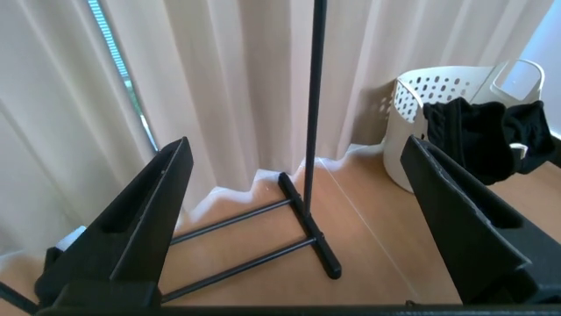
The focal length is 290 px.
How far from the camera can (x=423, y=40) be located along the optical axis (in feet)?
3.087

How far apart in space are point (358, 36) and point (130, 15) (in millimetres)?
567

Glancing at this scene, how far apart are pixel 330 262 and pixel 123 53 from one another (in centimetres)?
74.0

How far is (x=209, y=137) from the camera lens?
86.9 cm

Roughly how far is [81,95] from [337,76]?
2.257 ft

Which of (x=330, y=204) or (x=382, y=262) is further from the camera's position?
(x=330, y=204)

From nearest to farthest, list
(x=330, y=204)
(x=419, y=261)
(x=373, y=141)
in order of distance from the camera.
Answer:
(x=419, y=261) → (x=330, y=204) → (x=373, y=141)

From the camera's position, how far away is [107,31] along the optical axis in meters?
0.556

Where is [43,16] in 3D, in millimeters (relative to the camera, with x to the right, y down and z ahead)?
(-443, -267, 540)

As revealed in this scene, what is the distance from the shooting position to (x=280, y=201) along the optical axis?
101.0cm

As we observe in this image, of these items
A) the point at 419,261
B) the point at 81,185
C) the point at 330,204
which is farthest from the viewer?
the point at 330,204

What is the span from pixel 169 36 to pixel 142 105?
0.558ft

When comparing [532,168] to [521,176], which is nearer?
[532,168]

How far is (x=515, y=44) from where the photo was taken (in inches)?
42.58

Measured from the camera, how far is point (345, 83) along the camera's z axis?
0.897 m

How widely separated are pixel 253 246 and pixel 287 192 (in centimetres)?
22.8

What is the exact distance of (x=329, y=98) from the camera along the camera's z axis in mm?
952

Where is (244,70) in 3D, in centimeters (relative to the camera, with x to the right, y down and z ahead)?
(-9.3, -23.9, 79.2)

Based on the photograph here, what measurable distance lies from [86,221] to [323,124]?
2.620 ft

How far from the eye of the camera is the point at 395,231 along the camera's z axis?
93.4cm

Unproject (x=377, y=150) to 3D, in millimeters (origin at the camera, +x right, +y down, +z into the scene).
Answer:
(416, -30, 1204)

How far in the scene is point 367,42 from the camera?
83.0 cm

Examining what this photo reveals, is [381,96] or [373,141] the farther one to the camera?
[373,141]
